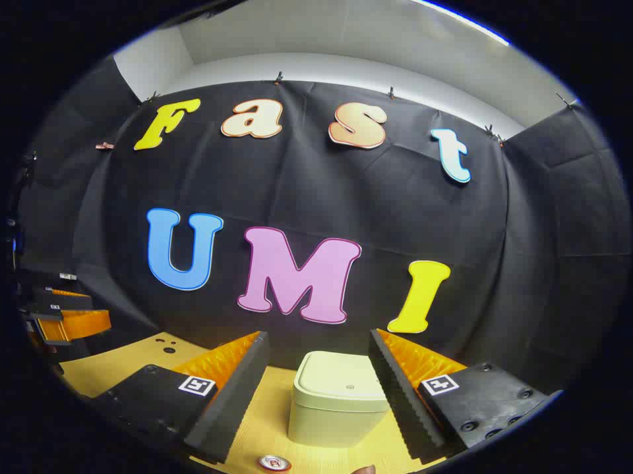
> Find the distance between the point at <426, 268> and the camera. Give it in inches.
23.3 inches
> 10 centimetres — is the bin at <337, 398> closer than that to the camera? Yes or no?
No
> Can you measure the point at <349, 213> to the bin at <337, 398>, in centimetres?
51.8 centimetres
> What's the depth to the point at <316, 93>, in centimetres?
62.9 centimetres
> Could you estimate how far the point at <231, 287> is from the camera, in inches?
24.4 inches
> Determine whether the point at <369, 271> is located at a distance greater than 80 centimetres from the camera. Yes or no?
No
